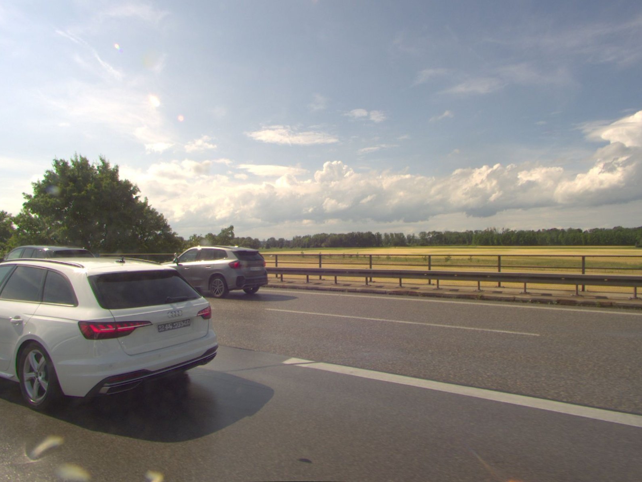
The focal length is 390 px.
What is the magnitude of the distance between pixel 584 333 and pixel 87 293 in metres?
7.88

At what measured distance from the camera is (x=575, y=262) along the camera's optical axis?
12931 mm

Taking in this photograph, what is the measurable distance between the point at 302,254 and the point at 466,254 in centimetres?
687

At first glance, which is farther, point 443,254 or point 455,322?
point 443,254

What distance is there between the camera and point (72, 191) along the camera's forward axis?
29224 millimetres

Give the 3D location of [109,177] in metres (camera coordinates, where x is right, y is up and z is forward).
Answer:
(-17.22, 4.98, 31.16)

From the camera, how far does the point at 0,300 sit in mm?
4113

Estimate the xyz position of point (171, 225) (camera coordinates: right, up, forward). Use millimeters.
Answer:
(-13941, 1349, 35943)

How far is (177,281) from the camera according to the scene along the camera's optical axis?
4464 mm

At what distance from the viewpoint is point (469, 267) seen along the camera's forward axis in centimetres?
1429

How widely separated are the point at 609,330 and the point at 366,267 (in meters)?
9.54

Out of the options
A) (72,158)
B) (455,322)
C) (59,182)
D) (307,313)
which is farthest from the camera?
(72,158)

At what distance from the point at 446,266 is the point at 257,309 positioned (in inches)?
314

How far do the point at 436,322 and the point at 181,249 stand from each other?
95.1 feet

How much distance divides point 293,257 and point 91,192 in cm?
2085

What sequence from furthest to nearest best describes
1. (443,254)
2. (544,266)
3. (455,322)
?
(443,254), (544,266), (455,322)

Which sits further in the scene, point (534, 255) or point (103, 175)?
point (103, 175)

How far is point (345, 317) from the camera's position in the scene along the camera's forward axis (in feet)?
29.2

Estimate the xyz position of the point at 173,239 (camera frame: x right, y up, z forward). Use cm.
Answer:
(-1386, 16, 3632)

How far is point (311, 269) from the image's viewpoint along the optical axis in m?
16.0

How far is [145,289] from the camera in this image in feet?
14.6

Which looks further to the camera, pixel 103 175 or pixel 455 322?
pixel 103 175

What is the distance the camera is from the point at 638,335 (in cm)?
727
